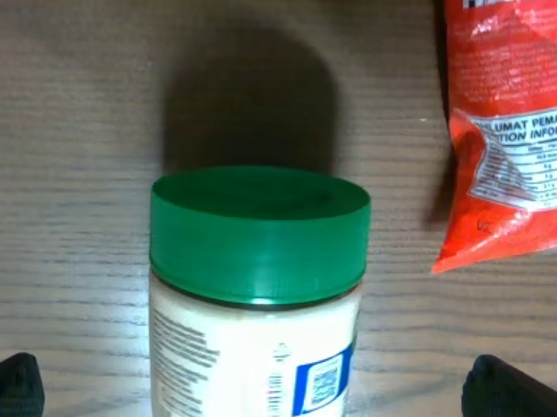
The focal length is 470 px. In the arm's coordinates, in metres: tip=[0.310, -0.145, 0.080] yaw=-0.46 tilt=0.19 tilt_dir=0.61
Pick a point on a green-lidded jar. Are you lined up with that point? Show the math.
Green-lidded jar: at (253, 314)
Where the gripper would land: (237, 322)
Error right in the image ≈ 0.004 m
Error up in the image ≈ 0.002 m
Image right, in the arm's axes = (cos(yaw), sin(yaw)) = (cos(-0.46), sin(-0.46)) = (0.896, -0.444)
Image up, in the arm's axes = (-sin(yaw), cos(yaw)) = (0.444, 0.896)
Move = error right × image right + error up × image up = 0.004 × (0.896, -0.444) + 0.002 × (0.444, 0.896) = (0.004, 0.000) m
New position = tip + move = (0.310, -0.145) + (0.004, 0.000) = (0.314, -0.145) m
Distance to move = √(0.004² + 0.000²) = 0.004 m
Lined up (within 0.02 m)? 0.004 < 0.02, so yes
